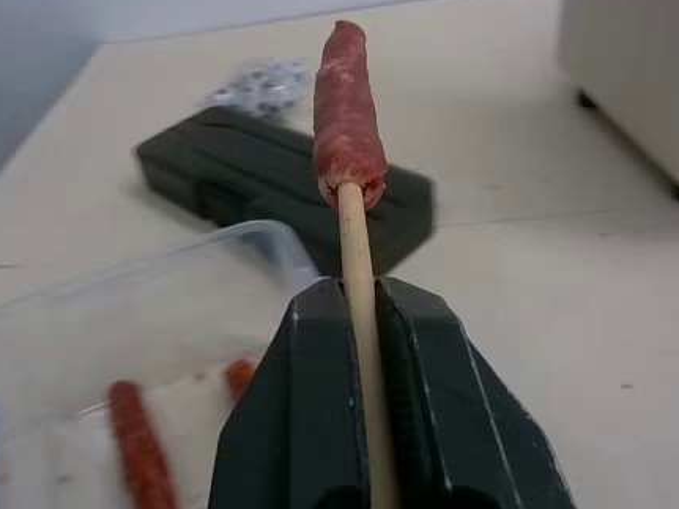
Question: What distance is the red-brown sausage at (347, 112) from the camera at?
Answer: About 140 mm

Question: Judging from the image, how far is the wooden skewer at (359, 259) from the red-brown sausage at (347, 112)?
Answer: About 52 mm

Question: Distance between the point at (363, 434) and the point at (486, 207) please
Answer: About 329 mm

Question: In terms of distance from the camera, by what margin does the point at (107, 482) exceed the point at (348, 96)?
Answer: About 114 mm

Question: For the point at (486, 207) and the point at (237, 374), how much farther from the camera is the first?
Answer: About 95 mm

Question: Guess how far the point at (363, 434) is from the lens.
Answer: About 62 mm

